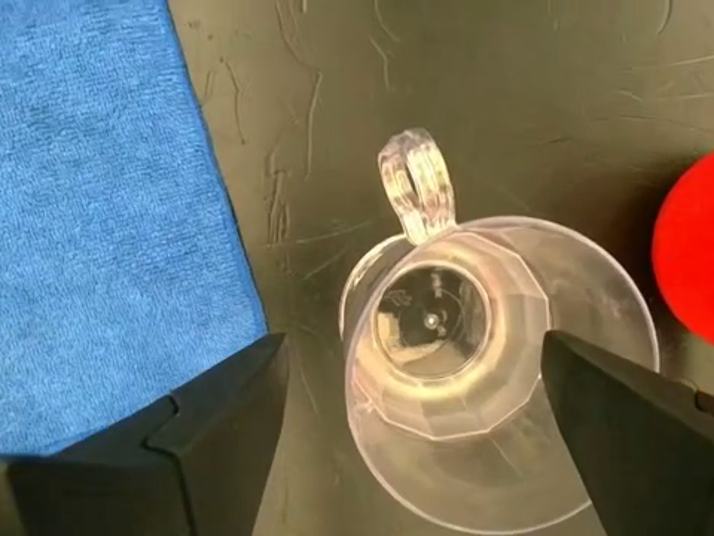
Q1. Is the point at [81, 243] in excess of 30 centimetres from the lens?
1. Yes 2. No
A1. 2

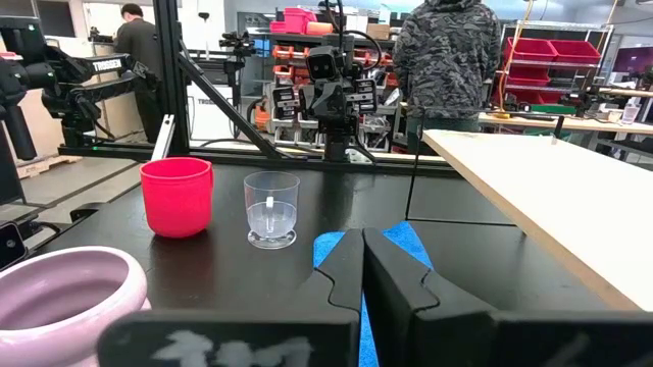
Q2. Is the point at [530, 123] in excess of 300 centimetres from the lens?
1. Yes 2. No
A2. 2

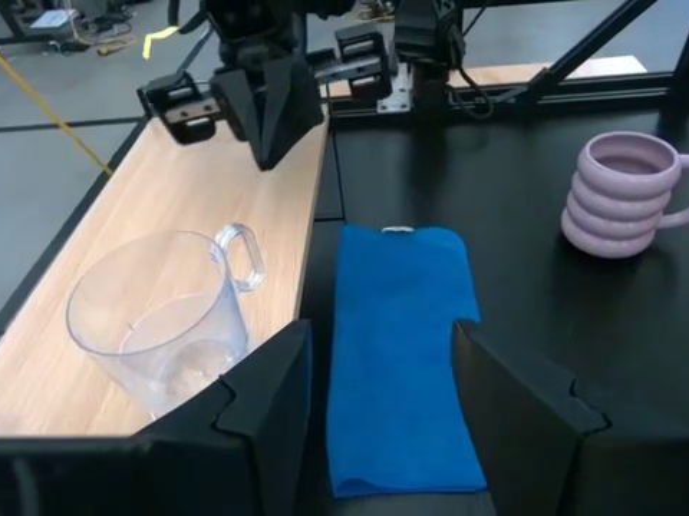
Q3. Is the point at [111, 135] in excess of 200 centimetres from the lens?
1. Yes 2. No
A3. 1

